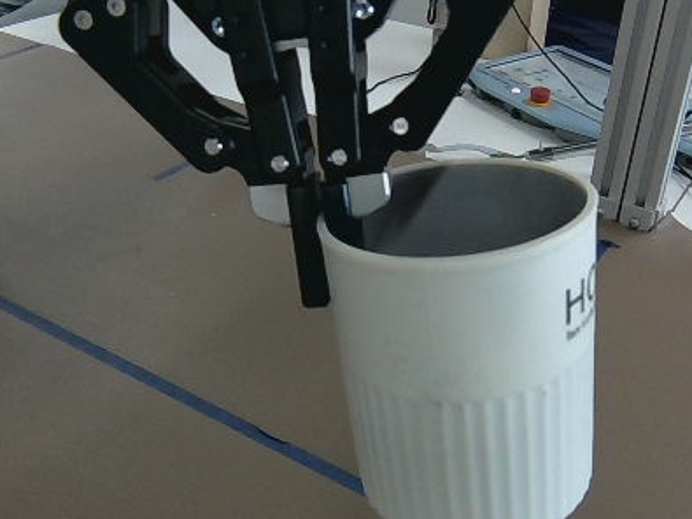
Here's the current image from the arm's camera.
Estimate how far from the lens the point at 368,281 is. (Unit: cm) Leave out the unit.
23.5
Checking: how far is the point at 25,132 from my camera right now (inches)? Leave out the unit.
34.1
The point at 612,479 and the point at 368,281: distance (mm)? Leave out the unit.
303
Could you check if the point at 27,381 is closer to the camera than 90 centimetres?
Yes.
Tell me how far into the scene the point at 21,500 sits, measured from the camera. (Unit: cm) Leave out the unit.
45.6
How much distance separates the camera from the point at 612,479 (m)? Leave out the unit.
0.468
